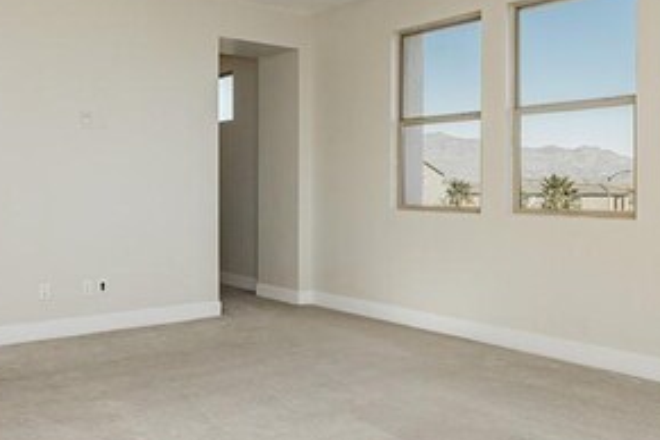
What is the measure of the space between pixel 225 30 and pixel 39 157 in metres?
2.11

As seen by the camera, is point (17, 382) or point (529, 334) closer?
point (17, 382)

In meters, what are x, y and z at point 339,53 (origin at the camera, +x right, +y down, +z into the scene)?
(0.07, -1.60, 6.53)

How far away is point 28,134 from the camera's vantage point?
4.94 m

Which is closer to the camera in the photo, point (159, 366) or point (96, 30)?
point (159, 366)

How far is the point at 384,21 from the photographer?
6.08m

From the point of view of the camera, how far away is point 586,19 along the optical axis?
4842 millimetres

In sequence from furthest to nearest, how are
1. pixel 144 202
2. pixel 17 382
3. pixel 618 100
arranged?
pixel 144 202 → pixel 618 100 → pixel 17 382

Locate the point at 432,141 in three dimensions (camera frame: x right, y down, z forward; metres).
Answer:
(0.84, -0.67, 5.91)

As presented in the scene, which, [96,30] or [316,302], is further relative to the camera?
[316,302]

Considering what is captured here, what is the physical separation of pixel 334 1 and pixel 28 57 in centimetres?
280

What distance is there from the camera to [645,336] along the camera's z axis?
14.7 feet

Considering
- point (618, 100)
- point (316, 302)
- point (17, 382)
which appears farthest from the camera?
point (316, 302)

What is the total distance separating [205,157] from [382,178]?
1.58m

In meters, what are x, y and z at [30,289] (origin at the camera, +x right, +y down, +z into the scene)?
(-2.27, 0.52, 5.00)

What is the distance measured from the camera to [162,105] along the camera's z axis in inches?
225

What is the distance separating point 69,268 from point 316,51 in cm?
322

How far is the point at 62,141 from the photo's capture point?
5134mm

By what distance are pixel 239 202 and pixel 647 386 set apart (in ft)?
15.7

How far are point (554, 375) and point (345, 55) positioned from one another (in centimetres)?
344

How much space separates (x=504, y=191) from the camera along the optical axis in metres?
5.23

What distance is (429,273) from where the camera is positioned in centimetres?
576

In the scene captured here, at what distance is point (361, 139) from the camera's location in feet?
20.8
